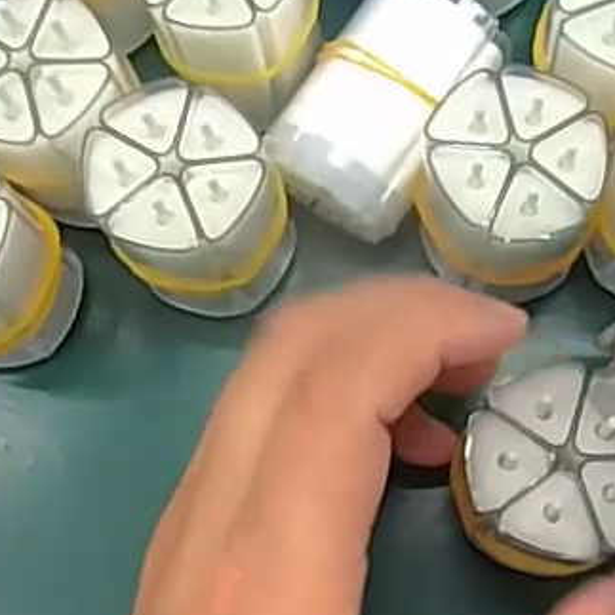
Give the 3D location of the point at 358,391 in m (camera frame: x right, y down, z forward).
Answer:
(0.009, 0.015, 0.191)

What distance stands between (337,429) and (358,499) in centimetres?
1.3

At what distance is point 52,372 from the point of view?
0.31 meters

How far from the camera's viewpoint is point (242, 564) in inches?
7.46

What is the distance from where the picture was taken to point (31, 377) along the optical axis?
306 millimetres

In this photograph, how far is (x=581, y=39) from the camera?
23.7 cm

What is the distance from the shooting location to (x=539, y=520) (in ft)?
0.70

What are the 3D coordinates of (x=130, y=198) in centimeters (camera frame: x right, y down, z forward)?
(-3.7, -2.3, 23.4)

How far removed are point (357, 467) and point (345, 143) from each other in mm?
93

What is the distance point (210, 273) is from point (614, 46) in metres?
0.10

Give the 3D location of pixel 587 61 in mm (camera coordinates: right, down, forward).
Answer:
(62, -55, 239)

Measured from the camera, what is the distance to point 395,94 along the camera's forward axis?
25.8cm

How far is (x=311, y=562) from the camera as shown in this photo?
186mm

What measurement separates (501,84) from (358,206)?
0.148 ft

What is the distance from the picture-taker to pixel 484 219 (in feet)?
0.74

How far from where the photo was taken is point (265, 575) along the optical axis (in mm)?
187

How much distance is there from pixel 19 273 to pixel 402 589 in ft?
0.48

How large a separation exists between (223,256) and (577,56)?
0.298 ft
